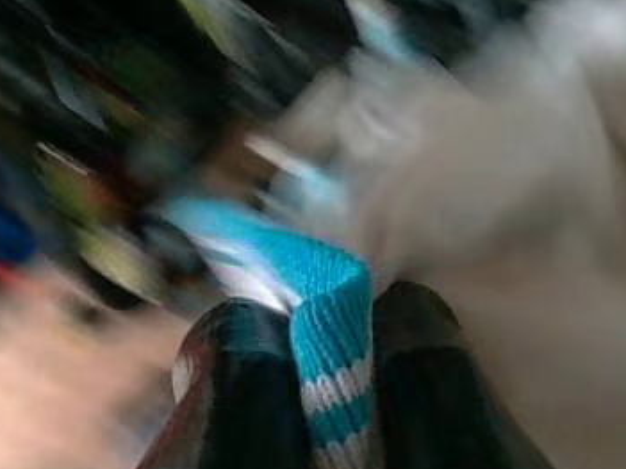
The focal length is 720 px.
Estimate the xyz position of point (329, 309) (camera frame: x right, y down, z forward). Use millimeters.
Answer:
(2, 8, 73)

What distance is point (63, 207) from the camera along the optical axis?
1.056 m

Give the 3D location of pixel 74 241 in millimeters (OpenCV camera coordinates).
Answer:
(-347, 11, 1045)

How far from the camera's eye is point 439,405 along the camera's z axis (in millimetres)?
65

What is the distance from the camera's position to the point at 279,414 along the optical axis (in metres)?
0.065

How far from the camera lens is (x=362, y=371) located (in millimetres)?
69

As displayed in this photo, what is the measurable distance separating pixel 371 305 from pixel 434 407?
15 millimetres

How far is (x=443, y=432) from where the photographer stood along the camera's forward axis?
0.063m

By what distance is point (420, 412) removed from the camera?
6.5cm

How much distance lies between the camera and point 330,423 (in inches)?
2.59

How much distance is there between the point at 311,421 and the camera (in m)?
0.066

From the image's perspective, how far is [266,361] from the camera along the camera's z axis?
0.070 m

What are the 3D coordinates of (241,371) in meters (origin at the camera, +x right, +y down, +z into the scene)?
(-0.007, 0.013, 0.069)
